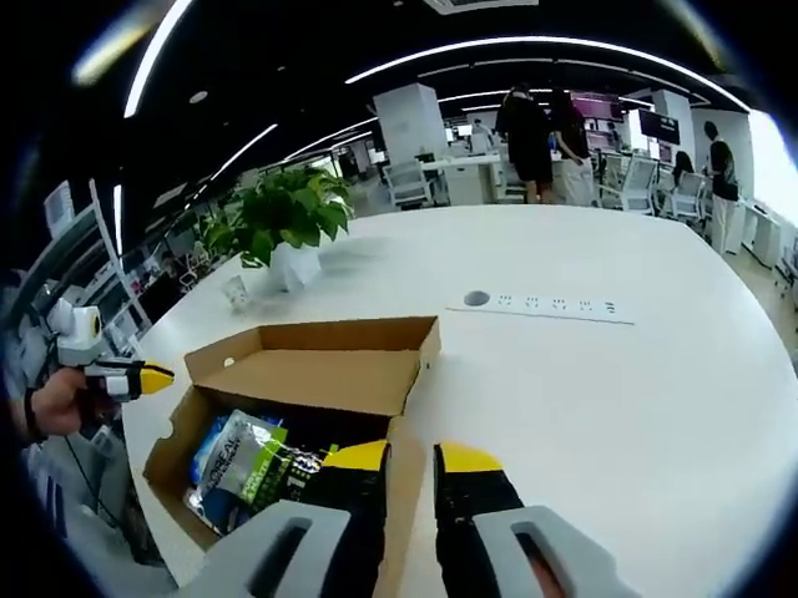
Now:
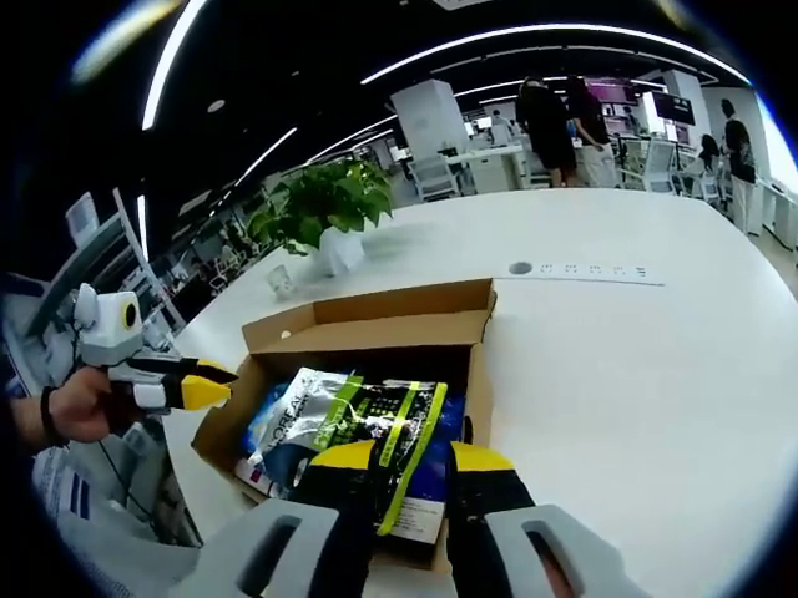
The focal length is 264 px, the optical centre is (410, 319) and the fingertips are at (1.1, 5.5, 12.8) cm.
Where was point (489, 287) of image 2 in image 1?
[431, 327]
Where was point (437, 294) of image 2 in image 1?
[380, 330]
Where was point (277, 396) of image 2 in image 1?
[219, 428]
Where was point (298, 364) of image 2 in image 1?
[234, 403]
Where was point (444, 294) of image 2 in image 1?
[387, 331]
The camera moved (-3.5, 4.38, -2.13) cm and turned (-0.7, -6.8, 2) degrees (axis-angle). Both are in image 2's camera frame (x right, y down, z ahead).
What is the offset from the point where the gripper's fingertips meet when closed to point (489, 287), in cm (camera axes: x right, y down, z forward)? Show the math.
Match in image 1: (431, 327)
Lens distortion: small
Without the rotation = (431, 327) rotated by (0.7, 6.8, -2) degrees = (463, 323)
Parallax in y = 323 - 287 = 36 px
Pixels from centre = 323 - 319 = 4 px
Depth = (focal length * move down - pixels from centre * move ahead) / parallax = (264 * 4.38 - 4 * (-2.13)) / 36 = (1156.32 - (-8.52)) / 36 = 1164.84 / 36 = 32.4 cm
Right of the camera ≈ 10.1 cm
Down from the camera ≈ -4.2 cm
Offset = (right, down, depth) - fingertips = (10.1, -4.2, 32.4) - (1.1, 5.5, 12.8) = (9.0, -9.7, 19.6) cm
Between the fingers? no
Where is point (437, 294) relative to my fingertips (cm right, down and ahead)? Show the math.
Match in image 1: (380, 330)
Lens distortion: small
Without the rotation = (380, 330) rotated by (0.7, 6.8, -2) degrees = (412, 327)
Parallax in y = 327 - 294 = 33 px
Pixels from centre = 327 - 319 = 8 px
Depth = (focal length * move down - pixels from centre * move ahead) / parallax = (264 * 4.38 - 8 * (-2.13)) / 33 = (1156.32 - (-17.04)) / 33 = 1173.36 / 33 = 35.6 cm
Right of the camera = (x - centre x) * depth / focal length = (437 - 410) * 35.6 / 264 = 3.6 cm
Down from the camera = (y - centre y) * depth / focal length = (294 - 319) * 35.6 / 264 = -3.4 cm
Offset = (right, down, depth) - fingertips = (3.6, -3.4, 35.6) - (1.1, 5.5, 12.8) = (2.5, -8.9, 22.8) cm
Between the fingers? no
